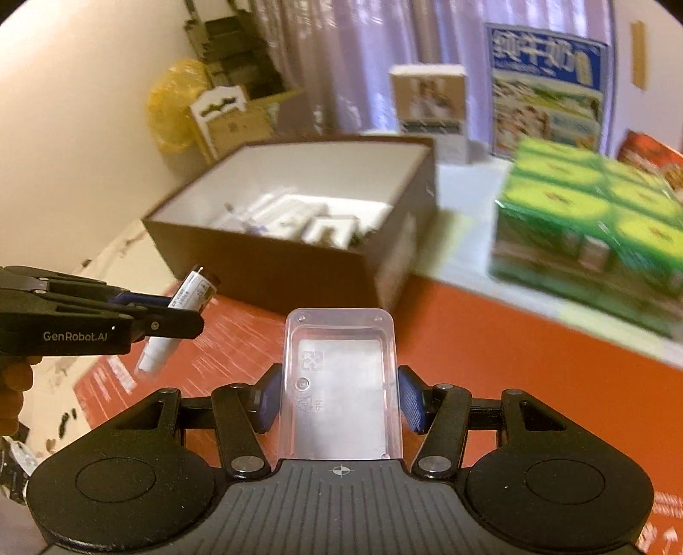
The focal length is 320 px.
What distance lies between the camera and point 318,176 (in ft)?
1.65

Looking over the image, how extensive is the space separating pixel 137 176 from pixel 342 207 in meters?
1.44

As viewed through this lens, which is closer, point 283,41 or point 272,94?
point 283,41

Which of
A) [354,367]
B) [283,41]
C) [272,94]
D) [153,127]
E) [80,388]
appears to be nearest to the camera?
[354,367]

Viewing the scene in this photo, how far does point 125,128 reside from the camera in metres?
1.17

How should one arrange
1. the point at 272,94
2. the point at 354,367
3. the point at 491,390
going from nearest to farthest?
the point at 354,367 < the point at 491,390 < the point at 272,94

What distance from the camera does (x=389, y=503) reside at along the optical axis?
0.154ft

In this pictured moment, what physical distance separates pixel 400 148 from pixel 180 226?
0.30 m

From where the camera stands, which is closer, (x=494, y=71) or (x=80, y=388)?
(x=80, y=388)

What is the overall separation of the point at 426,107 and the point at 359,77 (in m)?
1.27

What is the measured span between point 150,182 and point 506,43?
1.69 metres

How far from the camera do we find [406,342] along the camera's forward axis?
0.31 m

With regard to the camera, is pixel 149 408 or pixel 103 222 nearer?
pixel 149 408

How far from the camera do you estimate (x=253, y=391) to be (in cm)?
10.4

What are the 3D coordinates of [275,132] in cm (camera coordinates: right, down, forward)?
(-25.2, -62.2, 109.3)

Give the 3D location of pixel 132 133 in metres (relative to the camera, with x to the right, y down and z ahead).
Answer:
(-1.062, -0.823, 1.217)

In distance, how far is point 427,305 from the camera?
13.37 inches

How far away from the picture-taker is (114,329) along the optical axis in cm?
12.9

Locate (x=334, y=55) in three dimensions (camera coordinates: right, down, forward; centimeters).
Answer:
(-3.9, -130.2, 138.1)

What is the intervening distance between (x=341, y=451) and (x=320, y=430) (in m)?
0.01

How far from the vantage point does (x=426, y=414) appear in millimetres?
95

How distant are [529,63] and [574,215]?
0.35m

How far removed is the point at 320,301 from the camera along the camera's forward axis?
302 millimetres
